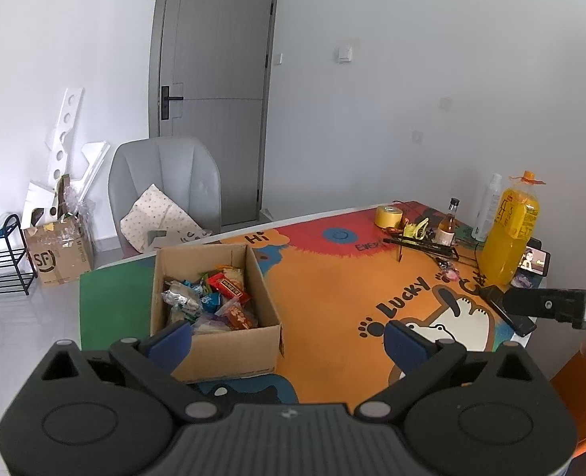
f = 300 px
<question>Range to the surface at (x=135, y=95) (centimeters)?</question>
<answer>Looks like 156.1 centimeters.</answer>
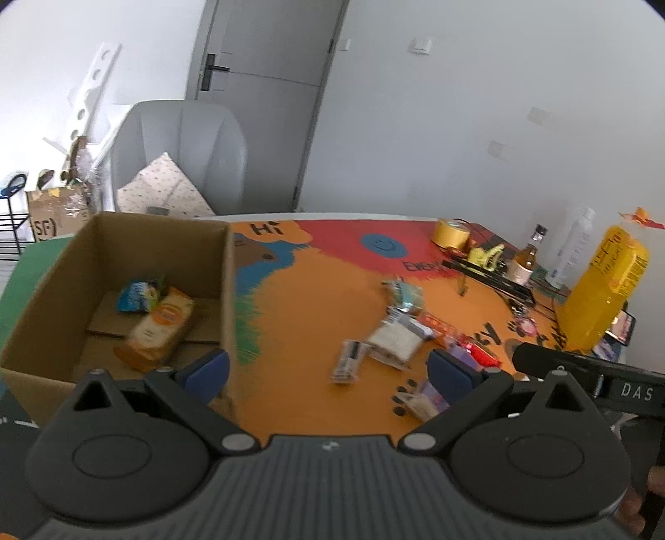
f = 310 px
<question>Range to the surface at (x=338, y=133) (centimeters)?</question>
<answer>Looks like 169.3 centimeters.</answer>
